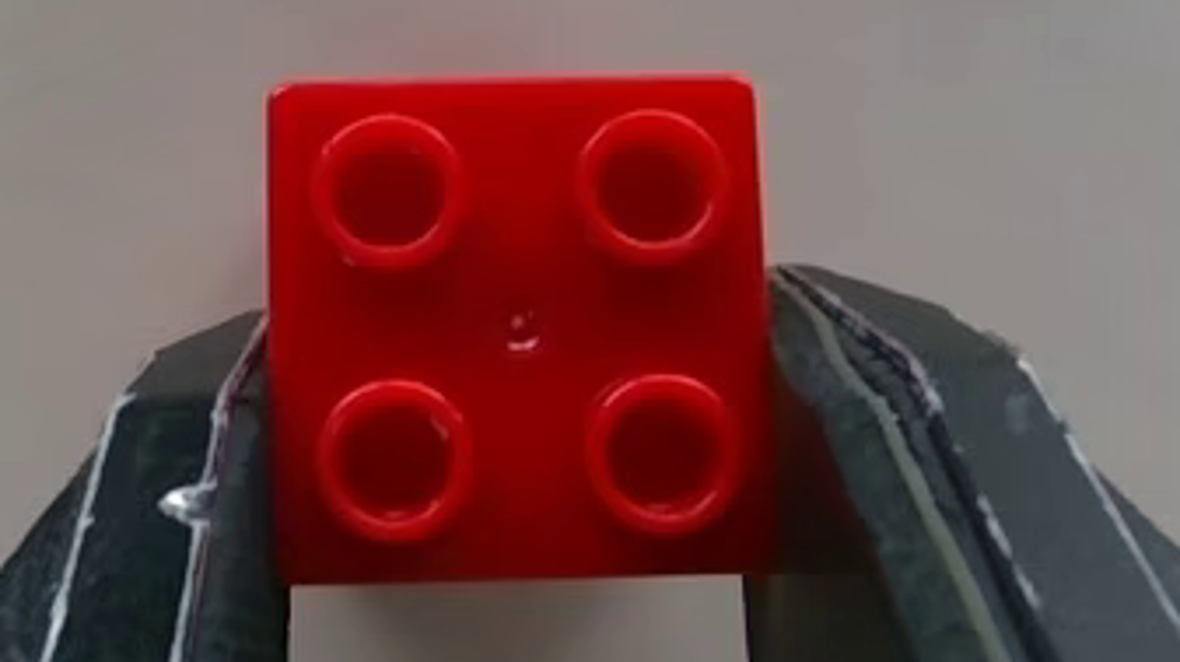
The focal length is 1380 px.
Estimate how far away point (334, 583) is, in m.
0.084
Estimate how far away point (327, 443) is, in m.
0.082
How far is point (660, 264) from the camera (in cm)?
8.4
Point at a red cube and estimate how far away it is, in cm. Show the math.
Location: (523, 373)
Edge pixels: (267, 334), (764, 322)
Size in pixels = √((764 − 267)² + (334 − 322)²) = 497 px
Actual size ≈ 3.0 cm
Depth = focal length × actual size ÷ size in pixels = 1380 × 3.0 ÷ 497 = 8.3 cm
